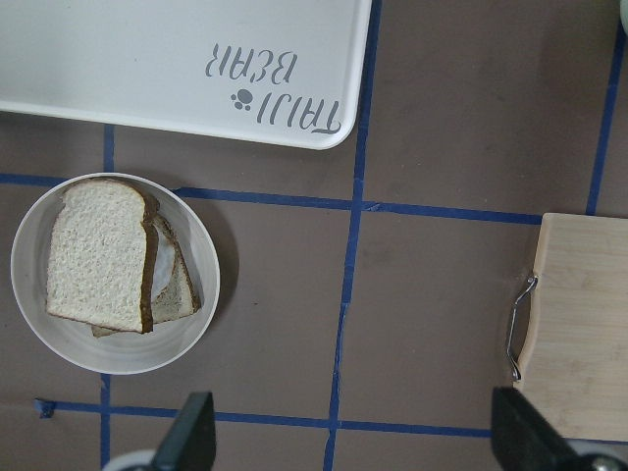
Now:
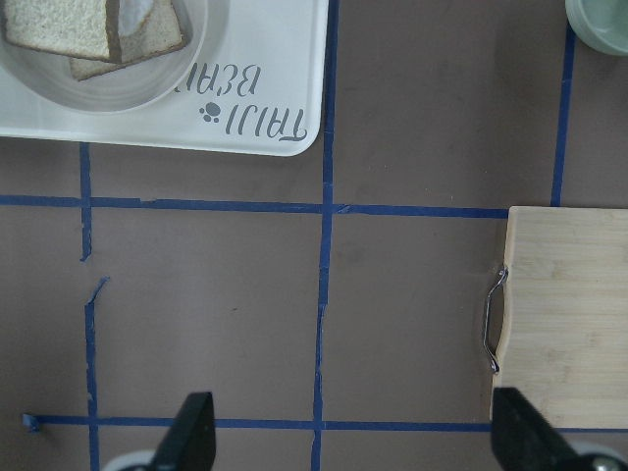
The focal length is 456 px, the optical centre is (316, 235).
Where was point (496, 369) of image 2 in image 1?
[517, 377]
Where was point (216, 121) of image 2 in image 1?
[247, 109]
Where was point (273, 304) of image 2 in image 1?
[295, 300]
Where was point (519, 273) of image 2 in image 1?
[549, 281]
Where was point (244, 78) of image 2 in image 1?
[279, 66]
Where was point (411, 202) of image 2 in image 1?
[443, 203]
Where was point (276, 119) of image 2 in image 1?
[310, 110]
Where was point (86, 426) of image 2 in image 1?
[98, 414]
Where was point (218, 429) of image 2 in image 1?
[228, 425]
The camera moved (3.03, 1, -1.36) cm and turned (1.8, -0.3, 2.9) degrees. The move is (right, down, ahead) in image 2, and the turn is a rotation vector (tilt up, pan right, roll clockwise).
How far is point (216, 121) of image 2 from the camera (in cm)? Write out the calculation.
Match in image 1: (247, 109)
Lens distortion: small
Corrected for the turn = (247, 109) rotated by (-1.8, 0.3, -2.9) degrees = (244, 128)
Shift in x = 244 - 216 = 28 px
Pixels from centre = 244 - 316 = -72 px
Depth = (focal length · move right - pixels from centre · move ahead) / shift = (456 · 3.03 - (-72) · (-1.36)) / 28 = (1381.68 - 97.92) / 28 = 1283.76 / 28 = 45.8 cm
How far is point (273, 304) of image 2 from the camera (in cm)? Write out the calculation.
Match in image 1: (295, 300)
Lens distortion: small
Corrected for the turn = (295, 300) rotated by (-1.8, 0.3, -2.9) degrees = (301, 316)
Shift in x = 301 - 273 = 28 px
Pixels from centre = 301 - 316 = -15 px
Depth = (focal length · move right - pixels from centre · move ahead) / shift = (456 · 3.03 - (-15) · (-1.36)) / 28 = (1381.68 - 20.4) / 28 = 1361.28 / 28 = 48.6 cm
